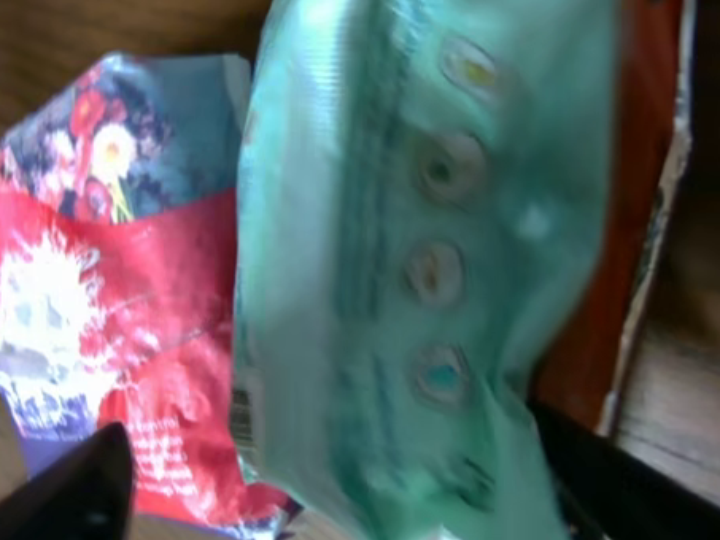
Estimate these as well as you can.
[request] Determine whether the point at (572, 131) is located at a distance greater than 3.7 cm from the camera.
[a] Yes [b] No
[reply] [a]
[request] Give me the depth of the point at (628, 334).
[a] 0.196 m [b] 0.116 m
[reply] [b]
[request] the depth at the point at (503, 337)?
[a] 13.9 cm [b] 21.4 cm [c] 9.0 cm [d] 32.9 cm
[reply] [c]
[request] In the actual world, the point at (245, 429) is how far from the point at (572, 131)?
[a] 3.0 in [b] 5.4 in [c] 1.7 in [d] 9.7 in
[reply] [a]
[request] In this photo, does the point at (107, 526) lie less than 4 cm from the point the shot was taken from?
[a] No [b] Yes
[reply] [a]
